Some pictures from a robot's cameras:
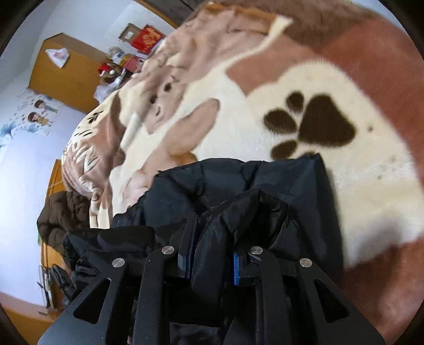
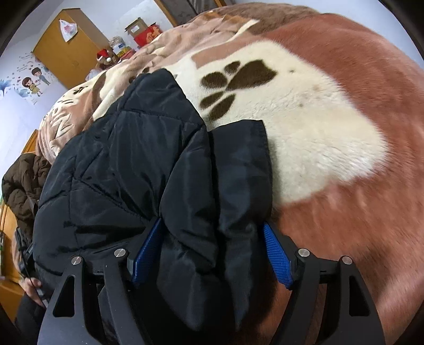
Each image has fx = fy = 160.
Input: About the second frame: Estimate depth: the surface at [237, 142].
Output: about 0.120 m
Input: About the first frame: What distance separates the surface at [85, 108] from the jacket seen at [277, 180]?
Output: about 2.634 m
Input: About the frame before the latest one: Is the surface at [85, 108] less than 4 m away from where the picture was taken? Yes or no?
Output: yes
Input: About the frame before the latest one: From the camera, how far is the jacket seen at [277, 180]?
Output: about 0.153 m
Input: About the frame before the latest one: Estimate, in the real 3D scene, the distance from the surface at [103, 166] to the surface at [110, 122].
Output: about 0.188 m
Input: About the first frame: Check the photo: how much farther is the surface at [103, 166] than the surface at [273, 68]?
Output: about 0.370 m
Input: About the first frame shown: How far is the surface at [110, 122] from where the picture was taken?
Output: about 0.523 m
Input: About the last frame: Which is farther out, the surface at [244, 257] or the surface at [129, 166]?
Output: the surface at [129, 166]
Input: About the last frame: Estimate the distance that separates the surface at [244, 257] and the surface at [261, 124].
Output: about 0.099 m
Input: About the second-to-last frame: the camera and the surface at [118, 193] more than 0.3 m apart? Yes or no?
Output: yes
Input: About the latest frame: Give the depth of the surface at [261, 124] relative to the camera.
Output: about 0.122 m
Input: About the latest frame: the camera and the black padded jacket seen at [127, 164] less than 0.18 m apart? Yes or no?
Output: yes
